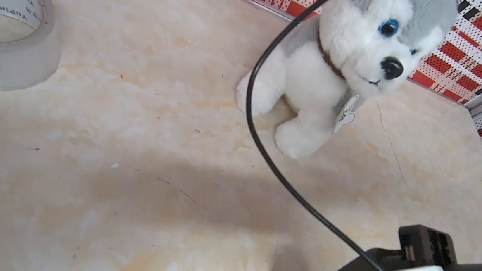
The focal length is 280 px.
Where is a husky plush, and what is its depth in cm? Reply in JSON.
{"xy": [350, 54], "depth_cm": 25.9}
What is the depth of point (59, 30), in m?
0.296
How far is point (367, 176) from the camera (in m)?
0.430
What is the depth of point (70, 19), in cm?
30.6
